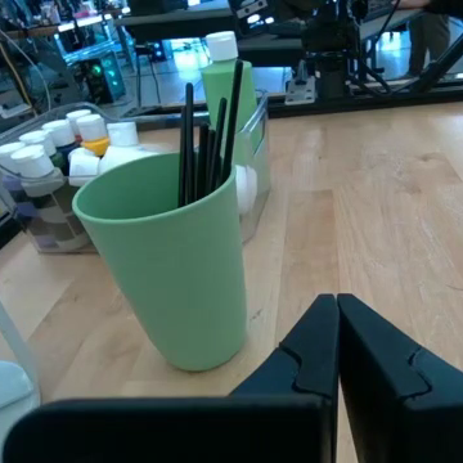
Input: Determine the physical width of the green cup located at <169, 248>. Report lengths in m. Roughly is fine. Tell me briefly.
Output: I'd say 0.08 meters.
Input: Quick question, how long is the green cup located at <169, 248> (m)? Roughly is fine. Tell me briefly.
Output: It's 0.14 meters long.
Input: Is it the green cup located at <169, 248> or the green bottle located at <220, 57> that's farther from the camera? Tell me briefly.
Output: The farther one is the green bottle.
